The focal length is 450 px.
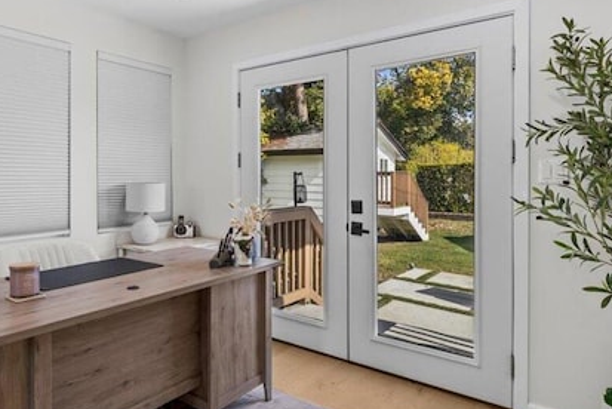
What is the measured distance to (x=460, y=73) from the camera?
2809mm

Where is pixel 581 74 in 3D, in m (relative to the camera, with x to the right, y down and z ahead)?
(1.27, -0.61, 2.24)

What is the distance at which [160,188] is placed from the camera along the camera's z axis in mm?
3656

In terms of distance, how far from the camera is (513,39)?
2.62 m

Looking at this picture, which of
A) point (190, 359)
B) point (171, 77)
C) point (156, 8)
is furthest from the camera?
point (171, 77)

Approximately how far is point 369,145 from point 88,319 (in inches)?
84.0

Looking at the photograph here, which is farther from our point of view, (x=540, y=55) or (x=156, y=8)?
(x=156, y=8)

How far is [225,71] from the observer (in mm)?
3891

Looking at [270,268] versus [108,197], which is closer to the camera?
[270,268]

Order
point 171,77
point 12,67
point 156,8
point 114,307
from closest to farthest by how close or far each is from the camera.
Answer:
1. point 114,307
2. point 12,67
3. point 156,8
4. point 171,77

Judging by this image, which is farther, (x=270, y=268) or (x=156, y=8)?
(x=156, y=8)

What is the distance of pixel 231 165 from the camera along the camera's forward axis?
12.7ft

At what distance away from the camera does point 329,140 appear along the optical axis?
10.9ft

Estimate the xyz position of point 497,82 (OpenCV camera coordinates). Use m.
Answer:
(1.07, -0.71, 2.68)

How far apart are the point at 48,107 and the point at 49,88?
145 mm

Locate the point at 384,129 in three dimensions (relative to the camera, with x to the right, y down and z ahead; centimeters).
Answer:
(51, -51, 309)

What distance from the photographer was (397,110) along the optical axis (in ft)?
9.96

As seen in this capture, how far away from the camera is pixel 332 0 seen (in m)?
3.27

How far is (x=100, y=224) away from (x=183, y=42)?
1.92m

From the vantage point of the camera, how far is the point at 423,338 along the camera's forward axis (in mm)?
3059

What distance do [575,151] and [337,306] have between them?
1803 mm

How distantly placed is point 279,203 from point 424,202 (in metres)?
1.15

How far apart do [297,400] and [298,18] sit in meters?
2.70
